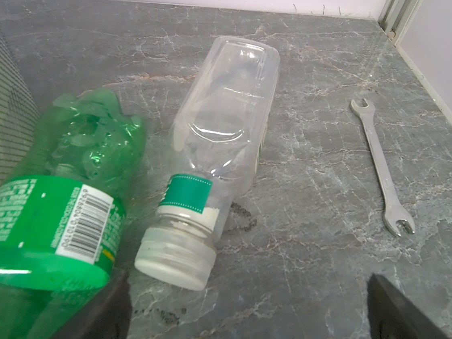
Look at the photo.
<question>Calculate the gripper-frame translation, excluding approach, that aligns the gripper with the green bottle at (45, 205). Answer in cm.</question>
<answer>left by 8.9 centimeters; up by 0.8 centimeters</answer>
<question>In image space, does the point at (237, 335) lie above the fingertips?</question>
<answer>no</answer>
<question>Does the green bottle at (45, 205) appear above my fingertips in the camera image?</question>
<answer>yes</answer>
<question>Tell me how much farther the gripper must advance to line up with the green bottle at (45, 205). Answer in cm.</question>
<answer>3.4 centimeters</answer>
